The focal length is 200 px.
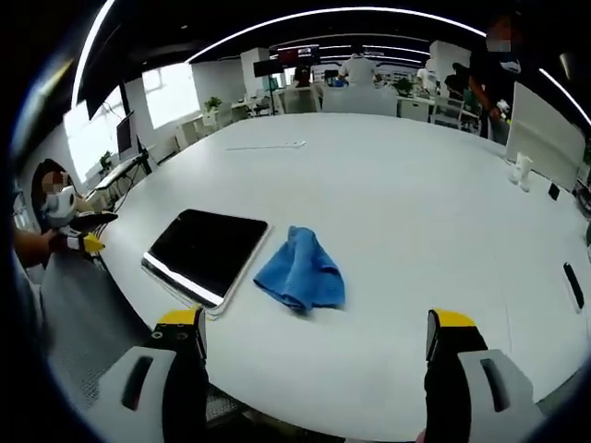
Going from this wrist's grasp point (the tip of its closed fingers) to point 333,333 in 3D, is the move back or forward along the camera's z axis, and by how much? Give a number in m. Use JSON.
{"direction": "forward", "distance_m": 0.041}

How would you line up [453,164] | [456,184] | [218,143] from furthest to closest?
1. [218,143]
2. [453,164]
3. [456,184]

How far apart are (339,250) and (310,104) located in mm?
2299

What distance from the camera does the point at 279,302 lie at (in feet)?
0.658

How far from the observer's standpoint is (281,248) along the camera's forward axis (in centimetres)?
25.1

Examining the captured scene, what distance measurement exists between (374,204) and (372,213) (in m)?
0.025

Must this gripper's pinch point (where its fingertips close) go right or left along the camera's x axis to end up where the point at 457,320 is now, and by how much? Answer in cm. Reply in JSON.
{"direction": "right", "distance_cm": 7.2}

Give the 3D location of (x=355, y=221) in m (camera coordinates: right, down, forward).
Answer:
(0.076, -0.004, 0.287)

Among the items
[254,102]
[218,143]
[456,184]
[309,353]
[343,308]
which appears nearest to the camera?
[309,353]

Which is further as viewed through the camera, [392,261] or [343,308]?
[392,261]

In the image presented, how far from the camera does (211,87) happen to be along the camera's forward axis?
3.935m

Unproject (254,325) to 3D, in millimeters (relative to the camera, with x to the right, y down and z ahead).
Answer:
(-53, 107, 181)

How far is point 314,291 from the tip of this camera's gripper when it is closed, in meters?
0.070

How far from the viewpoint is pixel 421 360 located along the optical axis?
0.419ft

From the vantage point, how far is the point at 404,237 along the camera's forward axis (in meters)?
0.250

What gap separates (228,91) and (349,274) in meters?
6.270

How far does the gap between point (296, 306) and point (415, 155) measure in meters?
0.505

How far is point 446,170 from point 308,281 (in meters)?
0.453

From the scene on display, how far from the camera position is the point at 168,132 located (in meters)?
3.347

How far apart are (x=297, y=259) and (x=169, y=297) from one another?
19.1cm

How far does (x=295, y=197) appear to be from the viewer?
349 mm

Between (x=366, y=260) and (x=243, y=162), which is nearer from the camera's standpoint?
(x=366, y=260)

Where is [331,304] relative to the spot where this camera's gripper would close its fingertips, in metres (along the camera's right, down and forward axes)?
(0.016, 0.028, 0.061)

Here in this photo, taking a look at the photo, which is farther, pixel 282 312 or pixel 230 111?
pixel 230 111

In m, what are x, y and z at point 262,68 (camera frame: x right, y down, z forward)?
(-0.665, -2.449, 2.288)

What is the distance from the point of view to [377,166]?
1.384 ft

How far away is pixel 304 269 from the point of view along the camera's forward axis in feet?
0.665
